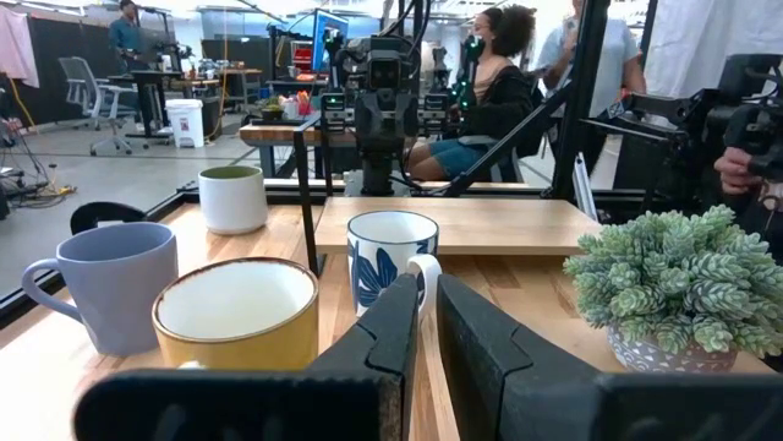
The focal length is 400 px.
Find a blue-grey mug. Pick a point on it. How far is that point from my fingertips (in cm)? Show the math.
Where the fingertips would meet: at (430, 293), depth ~ 11.0 cm
Blue-grey mug: at (115, 262), depth ~ 31.5 cm
Ahead = object depth - fingertip depth = 31.5 - 11.0 = 20.5 cm
Right of the fingertips ~ -23.4 cm
Down from the fingertips ~ 1.2 cm
Total distance = sqrt(ahead**2 + right**2 + down**2) = sqrt(20.5**2 + (-23.4)**2 + 1.2**2) = 31.1 cm
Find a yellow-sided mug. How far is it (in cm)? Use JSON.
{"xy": [235, 312], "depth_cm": 25.2}
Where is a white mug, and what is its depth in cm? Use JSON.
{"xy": [376, 255], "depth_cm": 34.2}
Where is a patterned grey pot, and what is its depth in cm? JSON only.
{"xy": [642, 357], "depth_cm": 32.5}
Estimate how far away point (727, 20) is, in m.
2.05
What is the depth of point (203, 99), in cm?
498.7
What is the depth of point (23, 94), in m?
4.56
